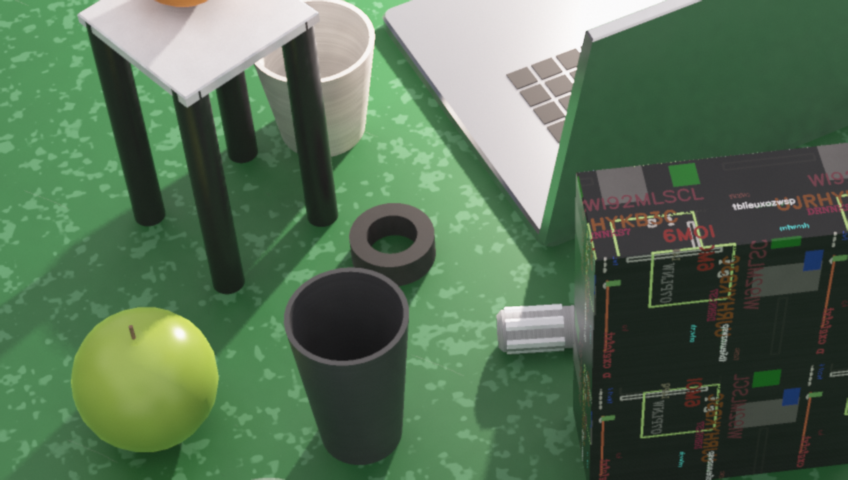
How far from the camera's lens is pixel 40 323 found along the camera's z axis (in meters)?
1.146

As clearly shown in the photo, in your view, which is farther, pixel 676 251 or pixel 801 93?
pixel 801 93

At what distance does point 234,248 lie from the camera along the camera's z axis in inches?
44.45

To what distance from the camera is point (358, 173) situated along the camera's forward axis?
3.992ft

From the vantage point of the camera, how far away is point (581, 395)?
3.359 ft

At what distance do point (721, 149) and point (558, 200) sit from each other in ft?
0.396

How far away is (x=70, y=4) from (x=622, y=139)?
18.50 inches

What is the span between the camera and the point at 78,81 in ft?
4.229

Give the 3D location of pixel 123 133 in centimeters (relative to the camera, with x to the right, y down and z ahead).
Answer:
(-18.4, -6.5, 113.1)

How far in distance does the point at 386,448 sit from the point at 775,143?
334mm

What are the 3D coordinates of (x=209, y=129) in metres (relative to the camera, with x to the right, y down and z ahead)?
(-0.122, -0.063, 1.050)

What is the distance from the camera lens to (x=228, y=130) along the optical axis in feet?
3.961

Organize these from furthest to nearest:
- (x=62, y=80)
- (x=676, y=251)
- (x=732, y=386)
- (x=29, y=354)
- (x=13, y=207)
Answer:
(x=62, y=80) → (x=13, y=207) → (x=29, y=354) → (x=732, y=386) → (x=676, y=251)

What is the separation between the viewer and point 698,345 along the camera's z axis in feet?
3.116

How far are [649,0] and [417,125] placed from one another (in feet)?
0.633

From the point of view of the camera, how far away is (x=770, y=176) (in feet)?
3.020

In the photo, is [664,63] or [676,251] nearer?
[676,251]
